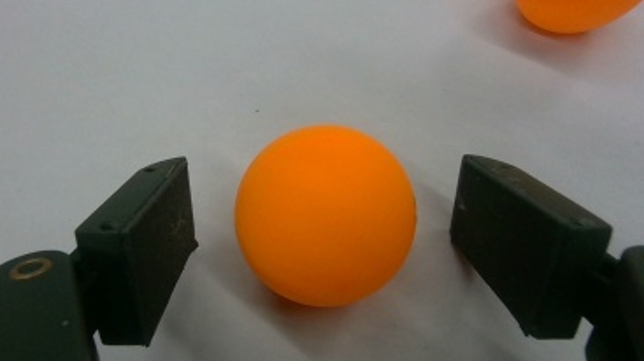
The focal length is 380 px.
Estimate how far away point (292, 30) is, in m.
0.139
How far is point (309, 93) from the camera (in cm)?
12.4
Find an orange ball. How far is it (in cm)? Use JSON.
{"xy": [325, 200], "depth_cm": 7.3}
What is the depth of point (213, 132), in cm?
12.1
